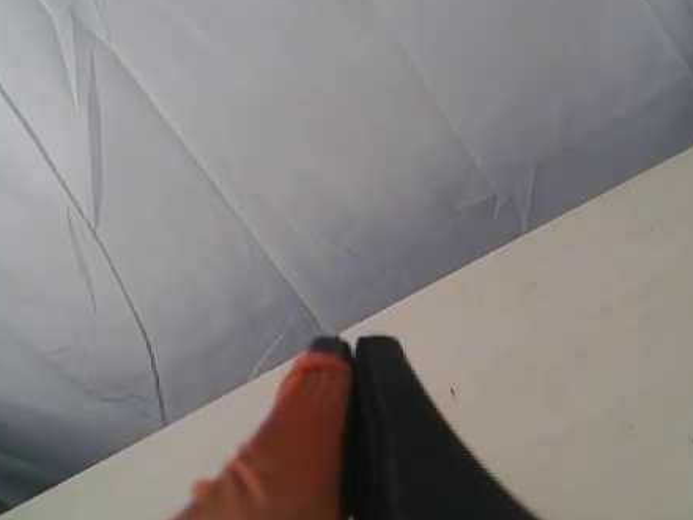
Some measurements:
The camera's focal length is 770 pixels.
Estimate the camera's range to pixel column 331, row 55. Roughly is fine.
0.76 meters
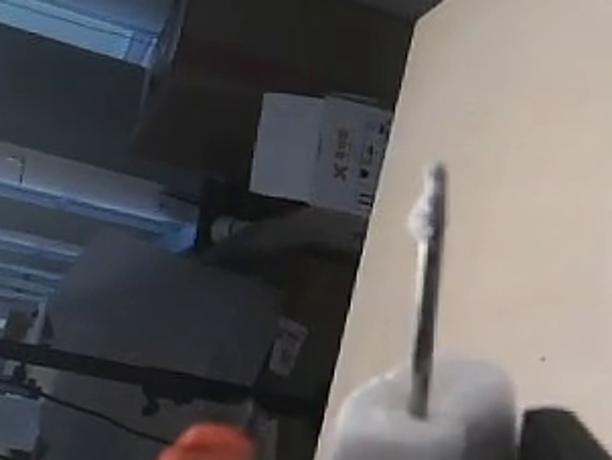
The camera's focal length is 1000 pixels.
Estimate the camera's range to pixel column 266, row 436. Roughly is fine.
1.99 meters
